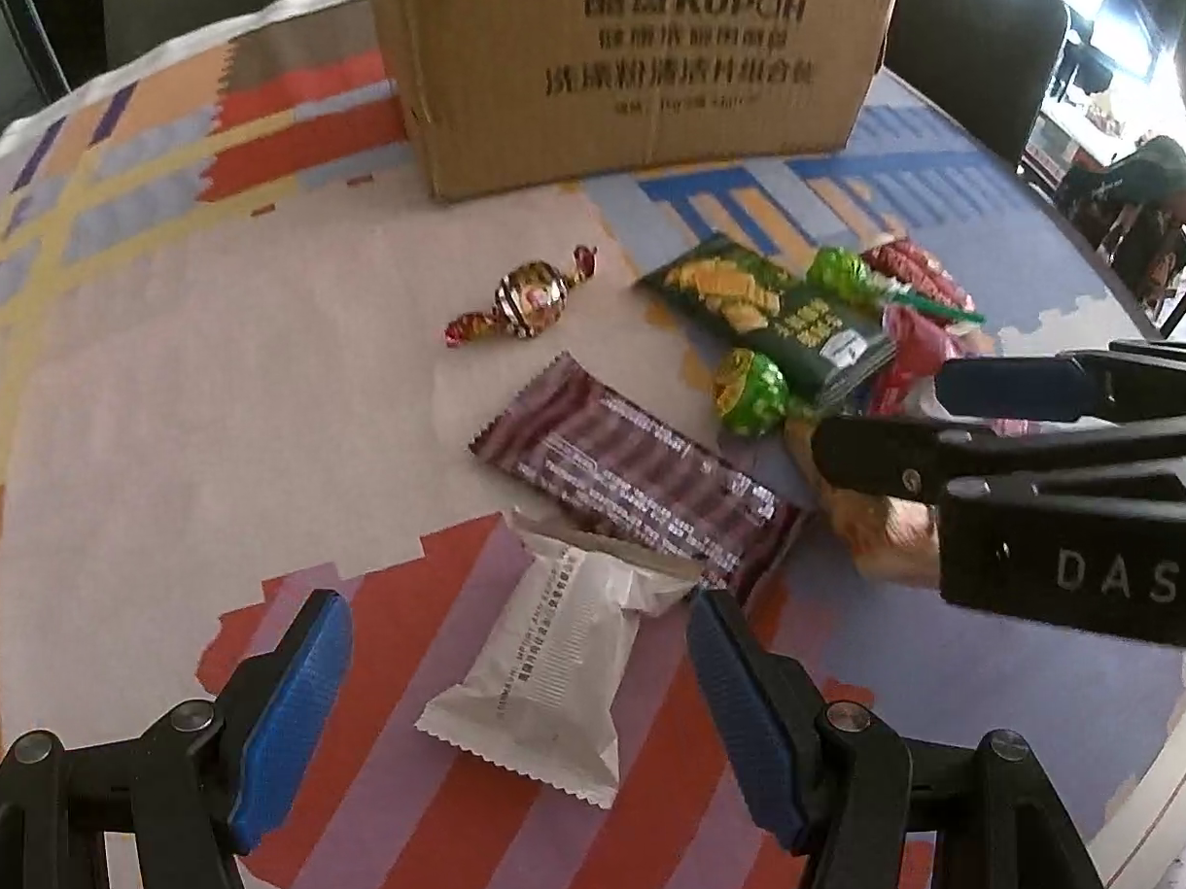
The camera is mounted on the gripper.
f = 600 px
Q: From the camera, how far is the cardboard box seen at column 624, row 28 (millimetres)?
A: approx. 185 millimetres
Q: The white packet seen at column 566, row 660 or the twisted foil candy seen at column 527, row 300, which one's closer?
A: the white packet
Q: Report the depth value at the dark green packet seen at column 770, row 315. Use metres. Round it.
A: approx. 0.18 metres
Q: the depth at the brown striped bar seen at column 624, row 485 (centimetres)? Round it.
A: approx. 17 centimetres
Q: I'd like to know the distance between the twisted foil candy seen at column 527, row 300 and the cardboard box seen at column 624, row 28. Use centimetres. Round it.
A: approx. 12 centimetres
